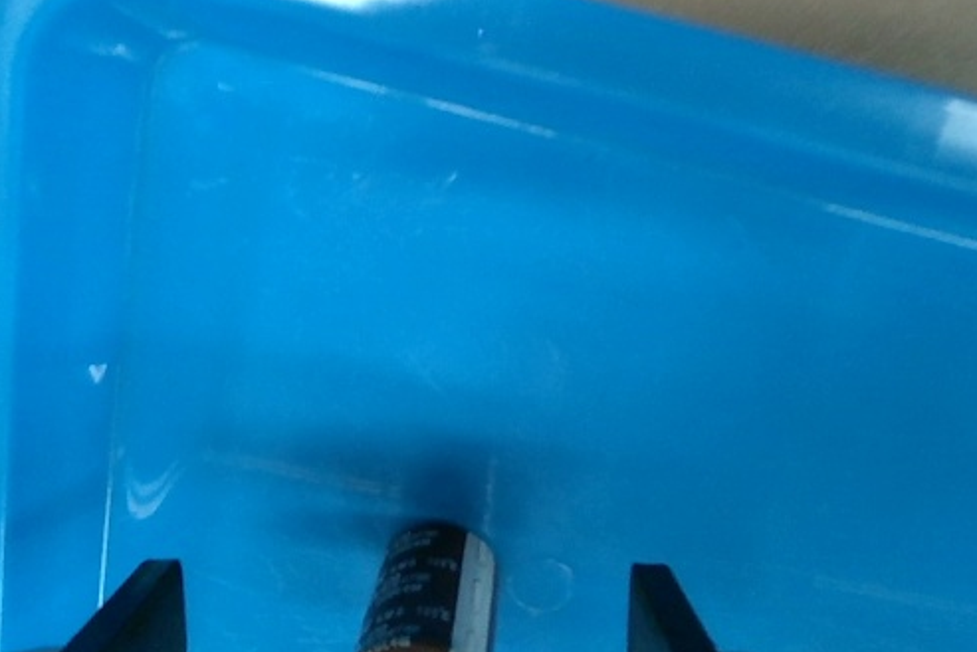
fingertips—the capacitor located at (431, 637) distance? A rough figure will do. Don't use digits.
One centimetre.
